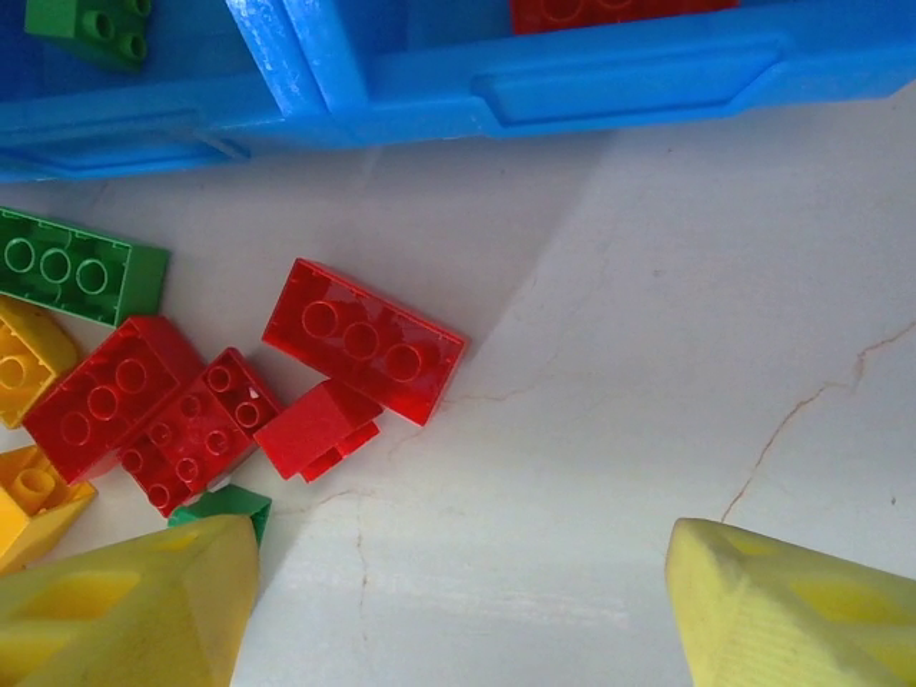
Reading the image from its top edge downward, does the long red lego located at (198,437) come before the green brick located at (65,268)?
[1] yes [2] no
[2] no

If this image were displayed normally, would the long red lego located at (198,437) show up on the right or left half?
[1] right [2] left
[2] left

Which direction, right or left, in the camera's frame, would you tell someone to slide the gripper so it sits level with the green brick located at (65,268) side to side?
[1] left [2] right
[1] left

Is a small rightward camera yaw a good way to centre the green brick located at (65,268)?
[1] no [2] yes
[1] no

